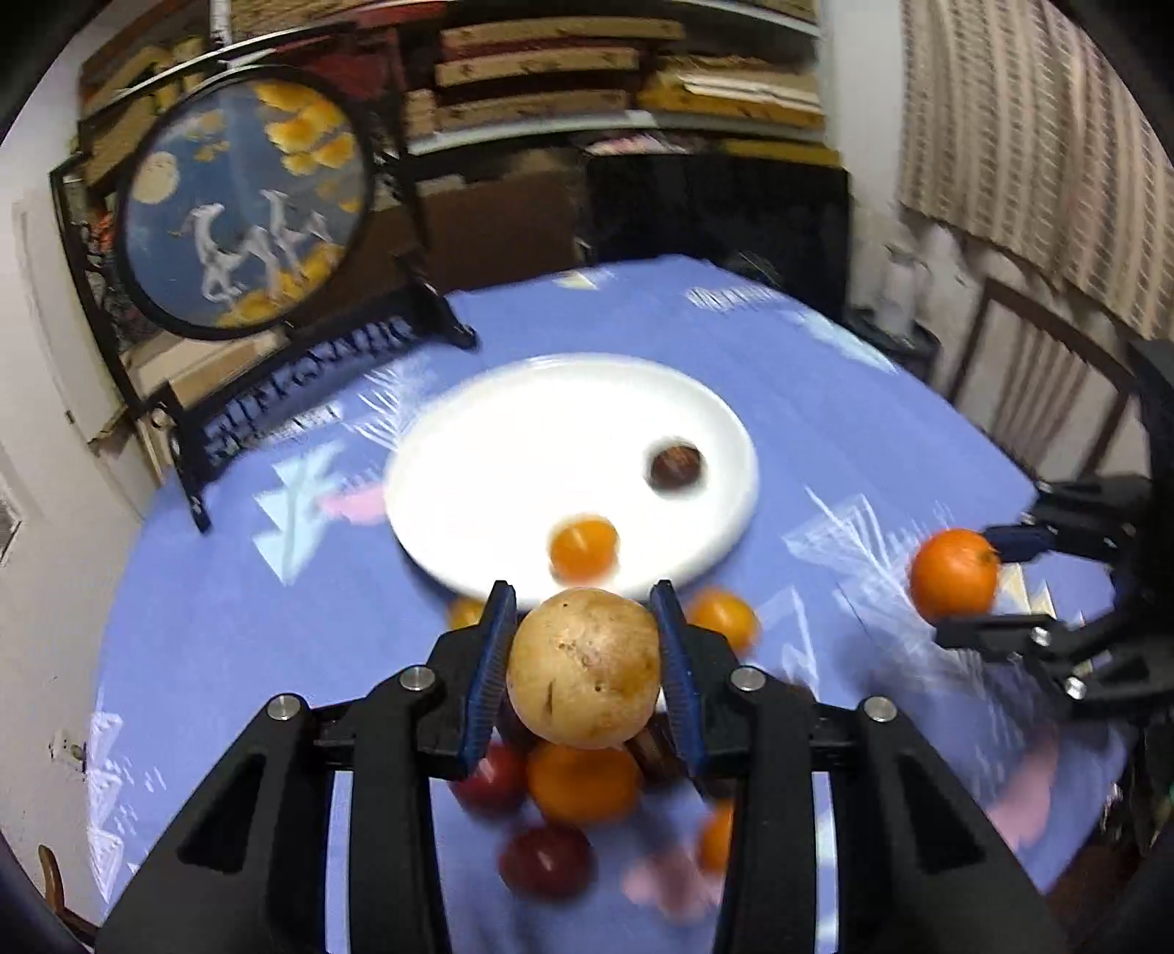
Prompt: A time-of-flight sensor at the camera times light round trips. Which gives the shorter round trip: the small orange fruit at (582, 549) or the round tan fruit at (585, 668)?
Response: The round tan fruit.

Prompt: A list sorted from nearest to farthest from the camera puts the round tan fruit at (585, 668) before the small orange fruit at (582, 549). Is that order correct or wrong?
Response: Correct.

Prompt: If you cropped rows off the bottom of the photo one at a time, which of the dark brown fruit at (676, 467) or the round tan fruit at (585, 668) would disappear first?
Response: The round tan fruit.

